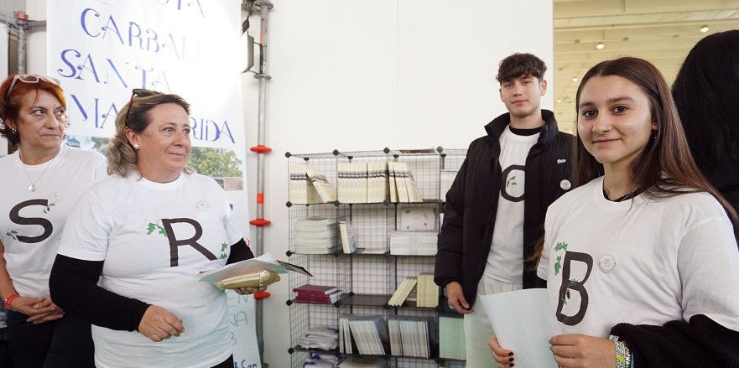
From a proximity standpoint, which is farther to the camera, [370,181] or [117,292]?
[370,181]

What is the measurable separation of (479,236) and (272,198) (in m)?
2.15

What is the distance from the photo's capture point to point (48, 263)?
2.09 m

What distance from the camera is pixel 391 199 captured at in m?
3.27

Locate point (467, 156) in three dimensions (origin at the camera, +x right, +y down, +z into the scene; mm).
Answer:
(514, -144, 2386)

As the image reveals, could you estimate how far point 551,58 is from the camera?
3.24 m

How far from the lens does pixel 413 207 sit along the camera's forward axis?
3.53 meters

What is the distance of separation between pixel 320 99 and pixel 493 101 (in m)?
1.35

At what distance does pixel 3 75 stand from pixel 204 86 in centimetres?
206

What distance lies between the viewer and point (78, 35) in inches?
104

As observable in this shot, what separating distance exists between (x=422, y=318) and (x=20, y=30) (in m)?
3.88

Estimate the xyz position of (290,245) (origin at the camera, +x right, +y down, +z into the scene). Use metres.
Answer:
(-0.60, 0.48, 3.74)

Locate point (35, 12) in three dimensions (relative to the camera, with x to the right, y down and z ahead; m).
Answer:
(-2.73, -1.42, 4.11)

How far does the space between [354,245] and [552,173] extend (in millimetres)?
1840

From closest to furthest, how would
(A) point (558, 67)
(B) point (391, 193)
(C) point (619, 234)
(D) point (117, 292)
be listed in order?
(C) point (619, 234) → (D) point (117, 292) → (B) point (391, 193) → (A) point (558, 67)

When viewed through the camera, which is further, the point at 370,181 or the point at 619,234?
the point at 370,181

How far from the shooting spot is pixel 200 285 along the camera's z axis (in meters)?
1.63

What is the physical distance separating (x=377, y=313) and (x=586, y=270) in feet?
9.12

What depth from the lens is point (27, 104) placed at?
211 cm

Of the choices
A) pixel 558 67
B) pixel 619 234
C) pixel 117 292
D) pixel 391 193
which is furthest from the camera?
pixel 558 67

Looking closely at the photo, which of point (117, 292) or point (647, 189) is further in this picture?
point (117, 292)

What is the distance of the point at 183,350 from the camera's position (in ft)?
5.17

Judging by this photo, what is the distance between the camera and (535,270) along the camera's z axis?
1.92 meters
